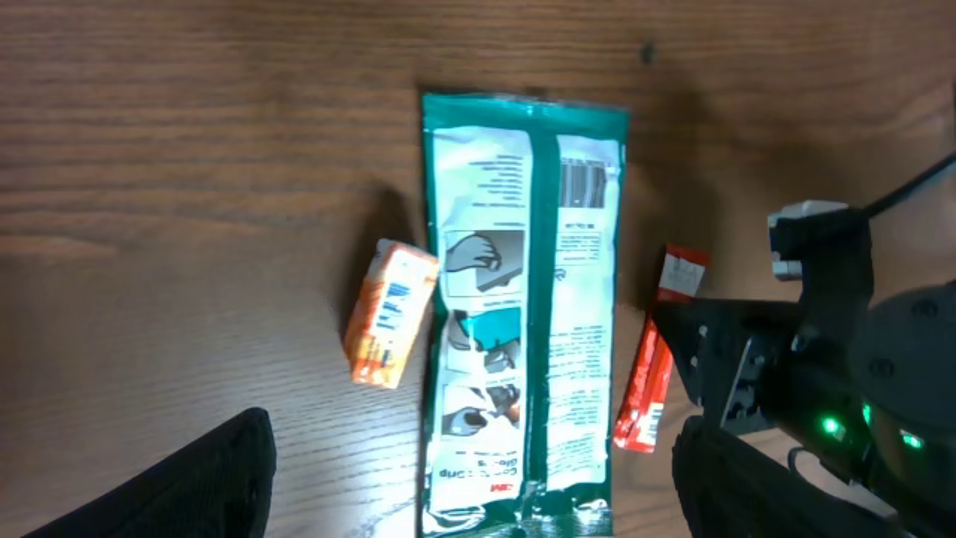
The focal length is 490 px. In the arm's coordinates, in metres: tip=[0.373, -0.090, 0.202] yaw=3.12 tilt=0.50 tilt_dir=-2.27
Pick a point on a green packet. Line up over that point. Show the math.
Green packet: pixel (526, 162)
Going straight down, the gripper lands at: (376, 314)
Offset right in the image ≈ 0.092 m
Offset up in the image ≈ 0.085 m
Image right, in the arm's axes = (cos(yaw), sin(yaw)) = (cos(3.12), sin(3.12)) = (-1.000, 0.022)
Image up, in the arm's axes = (-sin(yaw), cos(yaw)) = (-0.022, -1.000)
Move = offset right × image right + offset up × image up = 0.092 × (-1.000, 0.022) + 0.085 × (-0.022, -1.000) = (-0.094, -0.083) m
New position = tip + move = (0.373, -0.090) + (-0.094, -0.083) = (0.279, -0.173) m
Distance to move = √((-0.094)² + (-0.083)²) = 0.125 m
Lined up already (within 0.02 m)? 0.125 ≥ 0.02, so no
